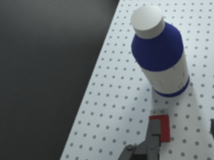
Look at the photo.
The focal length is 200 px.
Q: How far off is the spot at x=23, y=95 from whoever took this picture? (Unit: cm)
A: Approx. 59.1 cm
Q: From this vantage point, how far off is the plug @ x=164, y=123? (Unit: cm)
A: Approx. 25.2 cm
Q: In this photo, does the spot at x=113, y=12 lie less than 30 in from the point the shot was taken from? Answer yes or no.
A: No
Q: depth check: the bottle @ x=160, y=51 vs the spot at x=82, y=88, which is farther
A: The spot at x=82, y=88
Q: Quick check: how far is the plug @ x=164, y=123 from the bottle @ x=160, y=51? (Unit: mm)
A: Approx. 106 mm
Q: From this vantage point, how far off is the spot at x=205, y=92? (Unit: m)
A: Approx. 0.254 m
